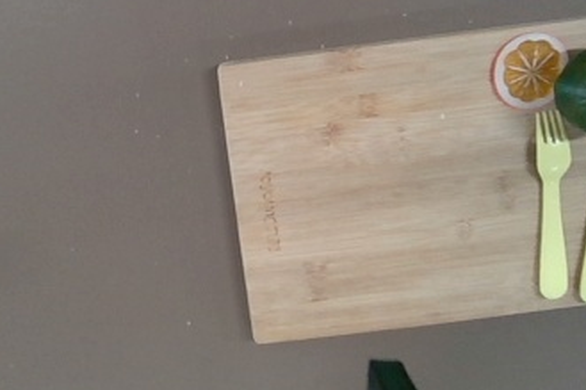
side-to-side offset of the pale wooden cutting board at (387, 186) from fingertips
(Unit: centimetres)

right: 14.9

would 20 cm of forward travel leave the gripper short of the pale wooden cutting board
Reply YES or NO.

YES

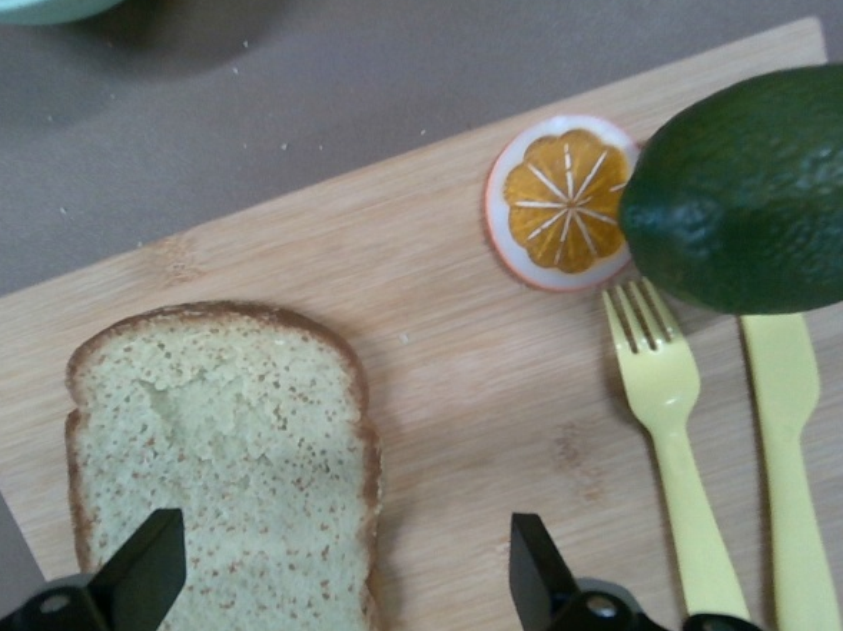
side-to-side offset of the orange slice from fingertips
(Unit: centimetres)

right: 6.8

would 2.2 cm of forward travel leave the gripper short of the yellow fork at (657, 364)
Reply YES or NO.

YES

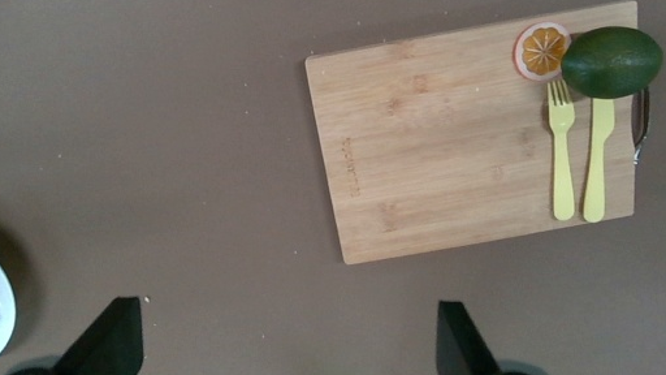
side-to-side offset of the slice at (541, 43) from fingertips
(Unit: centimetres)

right: 22.4

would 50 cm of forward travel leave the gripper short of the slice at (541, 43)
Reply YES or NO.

NO

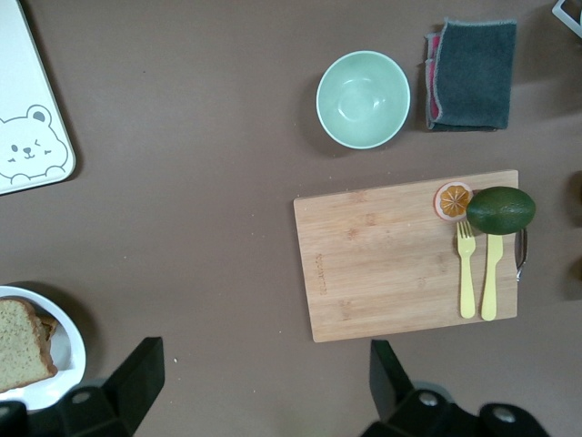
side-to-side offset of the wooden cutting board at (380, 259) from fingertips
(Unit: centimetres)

right: 14.8

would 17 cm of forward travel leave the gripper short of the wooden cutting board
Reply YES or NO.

YES

